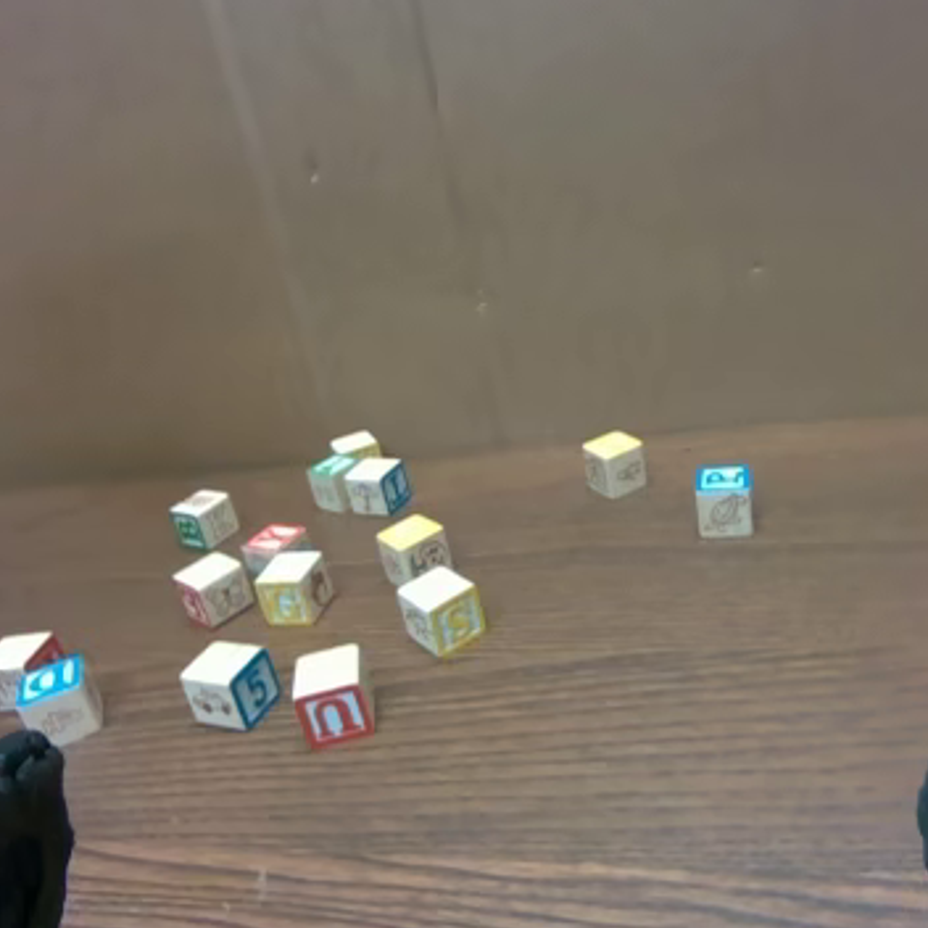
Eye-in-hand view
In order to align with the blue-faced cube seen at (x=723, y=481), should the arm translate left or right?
right
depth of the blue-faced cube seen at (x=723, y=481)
48.0 cm
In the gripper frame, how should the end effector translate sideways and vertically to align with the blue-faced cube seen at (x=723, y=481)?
right 11.5 cm; down 13.6 cm
